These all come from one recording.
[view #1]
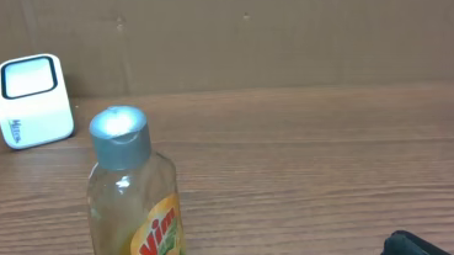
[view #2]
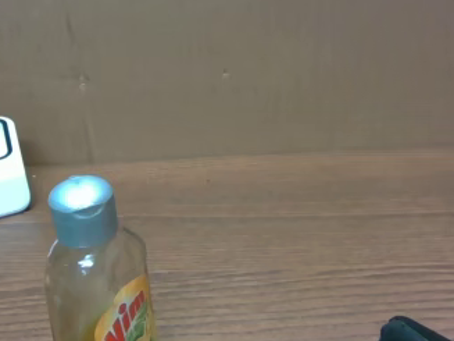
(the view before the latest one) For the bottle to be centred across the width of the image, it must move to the right.
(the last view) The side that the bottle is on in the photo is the left.
